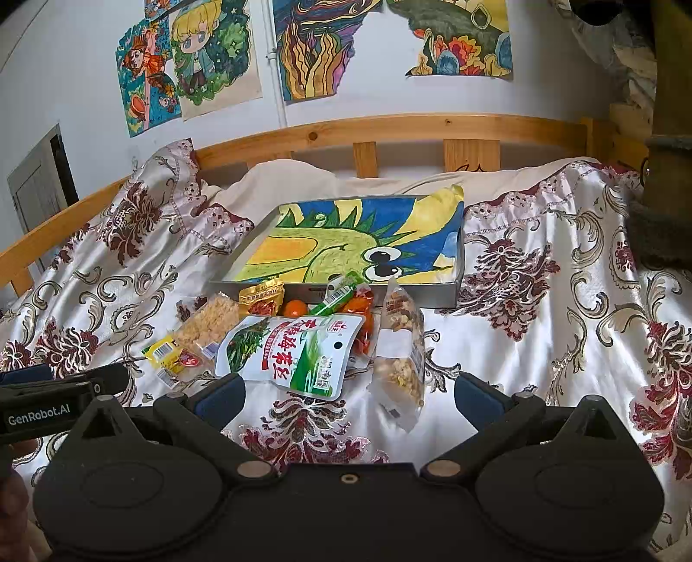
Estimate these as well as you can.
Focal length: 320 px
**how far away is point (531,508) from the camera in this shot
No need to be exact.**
roughly 40 mm

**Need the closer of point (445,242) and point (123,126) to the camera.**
point (445,242)

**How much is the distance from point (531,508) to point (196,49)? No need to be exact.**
roughly 977 mm

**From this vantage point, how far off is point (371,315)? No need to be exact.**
roughly 355 mm

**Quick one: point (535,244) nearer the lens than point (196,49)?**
yes

